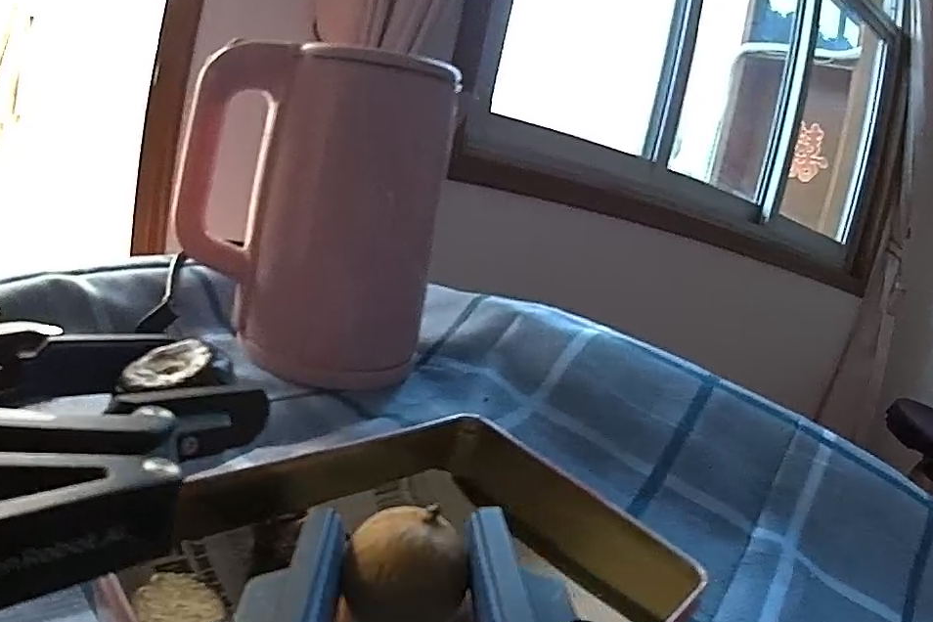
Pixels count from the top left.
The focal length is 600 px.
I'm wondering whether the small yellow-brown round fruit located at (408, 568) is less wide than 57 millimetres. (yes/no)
Yes
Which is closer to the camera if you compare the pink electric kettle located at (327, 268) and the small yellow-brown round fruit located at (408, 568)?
The small yellow-brown round fruit
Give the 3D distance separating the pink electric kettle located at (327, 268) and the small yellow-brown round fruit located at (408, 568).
About 30.4 centimetres
